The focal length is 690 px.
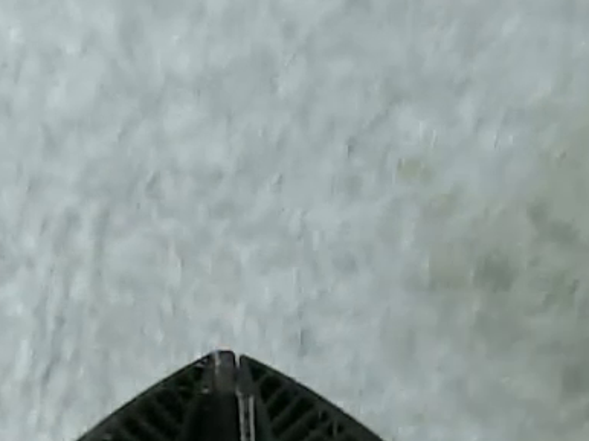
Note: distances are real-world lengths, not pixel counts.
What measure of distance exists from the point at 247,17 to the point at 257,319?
11.1cm

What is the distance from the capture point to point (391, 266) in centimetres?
24.8

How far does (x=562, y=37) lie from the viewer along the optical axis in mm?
261

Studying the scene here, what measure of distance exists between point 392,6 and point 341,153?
2.28 inches

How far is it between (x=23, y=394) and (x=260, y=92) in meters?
0.138

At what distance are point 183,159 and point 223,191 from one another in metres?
0.019

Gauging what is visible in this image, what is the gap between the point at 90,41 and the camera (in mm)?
261

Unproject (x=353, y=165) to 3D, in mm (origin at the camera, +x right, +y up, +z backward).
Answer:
(21, 20, -254)

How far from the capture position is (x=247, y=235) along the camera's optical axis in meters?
0.250

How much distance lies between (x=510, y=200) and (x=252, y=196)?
92 mm

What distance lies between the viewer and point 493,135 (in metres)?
0.258

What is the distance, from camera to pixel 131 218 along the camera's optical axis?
0.823 feet

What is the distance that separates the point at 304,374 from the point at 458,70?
0.124 metres

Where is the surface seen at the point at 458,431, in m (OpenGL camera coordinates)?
(0.056, -0.072, -0.238)

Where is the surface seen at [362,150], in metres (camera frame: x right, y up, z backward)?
(0.025, 0.025, -0.255)

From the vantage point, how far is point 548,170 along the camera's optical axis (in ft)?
0.835

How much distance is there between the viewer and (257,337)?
244 mm

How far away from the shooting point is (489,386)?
24.1 centimetres
